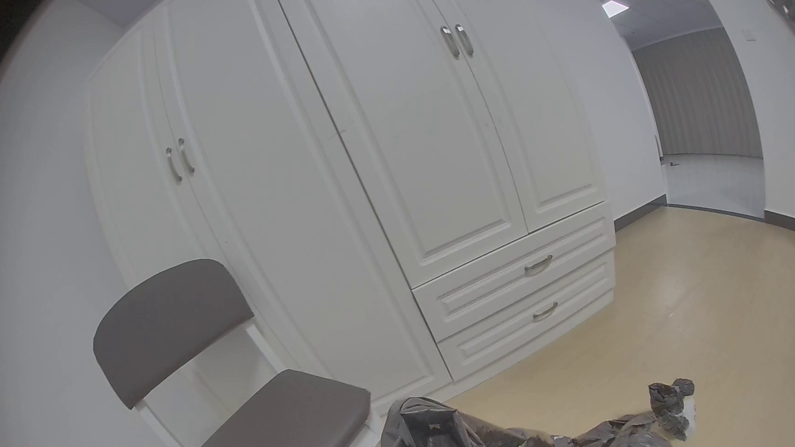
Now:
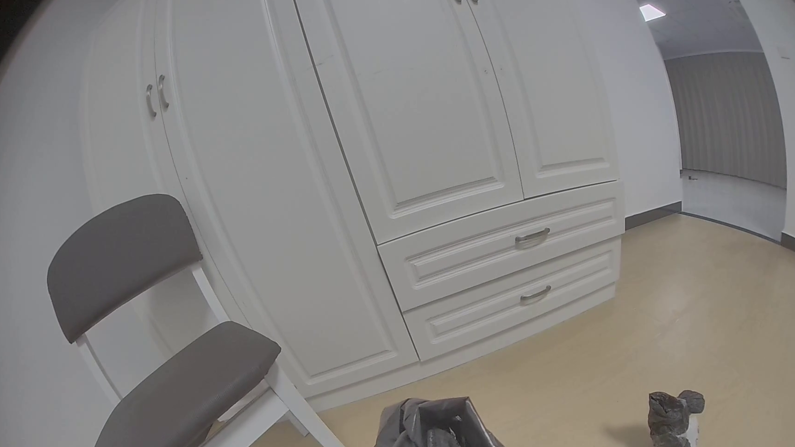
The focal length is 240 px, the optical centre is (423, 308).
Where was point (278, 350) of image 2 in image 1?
[368, 395]
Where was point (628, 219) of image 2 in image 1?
[617, 222]
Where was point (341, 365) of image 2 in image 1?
[385, 394]
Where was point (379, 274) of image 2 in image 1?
[415, 313]
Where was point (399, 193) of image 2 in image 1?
[426, 244]
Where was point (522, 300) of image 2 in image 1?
[534, 317]
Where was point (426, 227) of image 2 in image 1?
[451, 269]
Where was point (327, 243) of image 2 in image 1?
[368, 292]
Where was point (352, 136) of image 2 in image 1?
[382, 198]
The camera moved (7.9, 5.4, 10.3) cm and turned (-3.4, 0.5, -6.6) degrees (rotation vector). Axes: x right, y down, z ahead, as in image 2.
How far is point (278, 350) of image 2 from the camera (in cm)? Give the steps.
In image 1: (368, 395)
Lens distortion: too large to triangulate
Depth by eye ≈ 27.4 cm
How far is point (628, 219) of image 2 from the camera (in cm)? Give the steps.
In image 1: (617, 222)
Lens distortion: too large to triangulate
Depth by eye ≈ 128.2 cm
